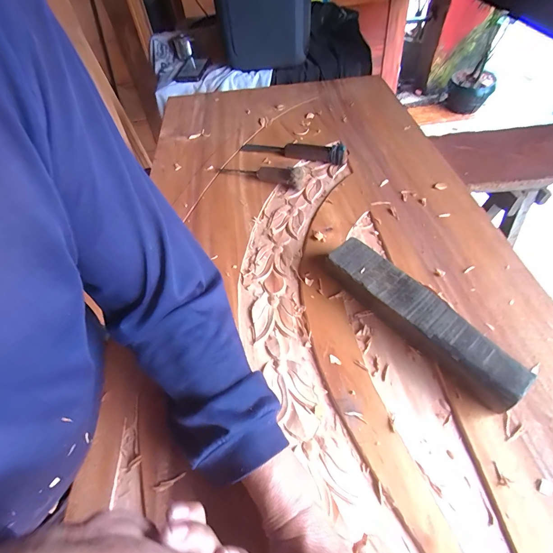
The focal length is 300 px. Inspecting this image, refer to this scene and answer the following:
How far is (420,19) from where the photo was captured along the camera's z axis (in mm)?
1869

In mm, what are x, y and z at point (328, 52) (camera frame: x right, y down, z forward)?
(161, -693, 943)

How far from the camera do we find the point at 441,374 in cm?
35.6

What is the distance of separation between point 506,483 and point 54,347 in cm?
41.6

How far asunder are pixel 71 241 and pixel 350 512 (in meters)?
0.334

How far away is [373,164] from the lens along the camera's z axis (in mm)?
603

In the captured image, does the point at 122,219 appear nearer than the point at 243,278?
Yes

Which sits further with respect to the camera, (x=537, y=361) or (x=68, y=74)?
(x=537, y=361)

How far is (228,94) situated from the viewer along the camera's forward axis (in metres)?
0.815

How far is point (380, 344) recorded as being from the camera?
38.9cm

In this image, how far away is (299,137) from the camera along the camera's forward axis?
2.189ft

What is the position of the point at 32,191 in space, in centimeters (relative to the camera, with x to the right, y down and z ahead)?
(-14.1, -4.9, 17.6)

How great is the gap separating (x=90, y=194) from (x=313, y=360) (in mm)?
290

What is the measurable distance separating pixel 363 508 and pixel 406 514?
0.127ft

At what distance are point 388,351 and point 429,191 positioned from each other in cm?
32.9

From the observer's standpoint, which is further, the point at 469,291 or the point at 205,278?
the point at 469,291

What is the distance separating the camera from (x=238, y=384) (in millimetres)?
285

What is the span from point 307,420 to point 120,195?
0.289m

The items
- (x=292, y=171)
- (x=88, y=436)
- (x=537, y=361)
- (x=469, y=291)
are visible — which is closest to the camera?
(x=88, y=436)

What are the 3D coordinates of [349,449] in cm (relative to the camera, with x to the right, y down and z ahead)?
(7.7, 18.1, 31.9)

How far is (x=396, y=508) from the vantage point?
0.940 ft

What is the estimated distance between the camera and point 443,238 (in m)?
0.479

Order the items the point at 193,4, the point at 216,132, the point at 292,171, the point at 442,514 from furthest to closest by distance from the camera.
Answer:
the point at 193,4 → the point at 216,132 → the point at 292,171 → the point at 442,514
